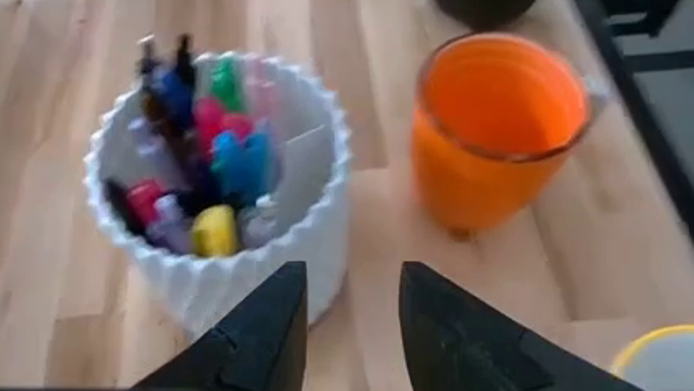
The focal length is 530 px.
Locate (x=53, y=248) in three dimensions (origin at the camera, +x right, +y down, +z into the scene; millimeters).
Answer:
(-195, 35, 340)

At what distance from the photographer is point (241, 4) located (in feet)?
1.550

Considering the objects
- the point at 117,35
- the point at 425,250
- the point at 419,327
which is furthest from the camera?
the point at 117,35

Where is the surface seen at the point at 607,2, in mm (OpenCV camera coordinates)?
(313, -232, 656)

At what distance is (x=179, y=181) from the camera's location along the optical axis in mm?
215

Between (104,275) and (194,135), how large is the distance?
158 mm

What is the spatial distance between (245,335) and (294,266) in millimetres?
30

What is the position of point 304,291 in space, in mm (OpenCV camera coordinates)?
(-8, 17, 92)

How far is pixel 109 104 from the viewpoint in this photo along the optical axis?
0.407 meters

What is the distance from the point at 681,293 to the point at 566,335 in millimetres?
81

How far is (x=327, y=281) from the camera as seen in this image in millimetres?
280

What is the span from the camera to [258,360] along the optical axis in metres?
0.065

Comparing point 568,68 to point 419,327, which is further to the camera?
point 568,68

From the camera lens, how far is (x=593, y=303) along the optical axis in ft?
1.087

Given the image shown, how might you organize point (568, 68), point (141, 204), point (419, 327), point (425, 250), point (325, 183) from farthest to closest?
1. point (425, 250)
2. point (568, 68)
3. point (325, 183)
4. point (141, 204)
5. point (419, 327)

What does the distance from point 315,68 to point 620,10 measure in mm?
450

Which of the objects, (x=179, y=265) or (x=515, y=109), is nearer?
(x=179, y=265)

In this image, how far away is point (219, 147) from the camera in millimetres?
197

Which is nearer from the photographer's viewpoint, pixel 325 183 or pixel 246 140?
pixel 246 140

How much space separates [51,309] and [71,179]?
0.098 meters

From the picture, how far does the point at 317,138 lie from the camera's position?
0.856 ft

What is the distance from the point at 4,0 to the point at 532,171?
487mm

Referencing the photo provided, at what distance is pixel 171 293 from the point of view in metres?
0.240
